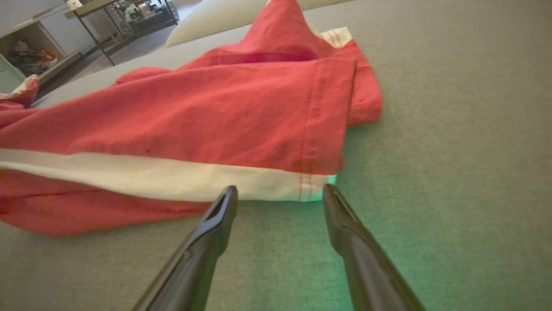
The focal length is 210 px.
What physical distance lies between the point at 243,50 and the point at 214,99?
0.055 meters

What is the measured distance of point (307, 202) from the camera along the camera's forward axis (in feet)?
0.440

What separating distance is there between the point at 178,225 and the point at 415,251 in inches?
5.74

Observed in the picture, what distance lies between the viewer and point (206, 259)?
7.2 centimetres

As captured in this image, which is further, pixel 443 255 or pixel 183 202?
pixel 183 202

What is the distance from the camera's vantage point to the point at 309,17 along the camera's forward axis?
312mm

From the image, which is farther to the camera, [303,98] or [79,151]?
[79,151]

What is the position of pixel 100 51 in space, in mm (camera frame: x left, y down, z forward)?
(2075, -1427, 2406)

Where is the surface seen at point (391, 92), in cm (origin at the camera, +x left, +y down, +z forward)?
(-9.1, -6.4, 16.7)

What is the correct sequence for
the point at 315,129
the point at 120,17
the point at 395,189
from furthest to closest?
the point at 120,17 → the point at 395,189 → the point at 315,129

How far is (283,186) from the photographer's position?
4.48 inches

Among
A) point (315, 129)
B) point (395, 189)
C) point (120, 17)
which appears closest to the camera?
point (315, 129)

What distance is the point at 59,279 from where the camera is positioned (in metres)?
0.151

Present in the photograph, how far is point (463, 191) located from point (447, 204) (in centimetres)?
1.3

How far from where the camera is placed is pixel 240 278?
0.124m

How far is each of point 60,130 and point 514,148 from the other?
0.970 ft

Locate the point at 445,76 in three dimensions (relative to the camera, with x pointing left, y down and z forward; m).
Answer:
(-0.135, -0.077, 0.165)

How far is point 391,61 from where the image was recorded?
0.624 feet

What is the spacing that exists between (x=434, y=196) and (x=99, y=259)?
226 mm

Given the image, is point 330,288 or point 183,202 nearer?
point 330,288

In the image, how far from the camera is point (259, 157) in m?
0.113

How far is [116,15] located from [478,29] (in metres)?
3.290

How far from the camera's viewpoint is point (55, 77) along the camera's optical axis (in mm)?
2030
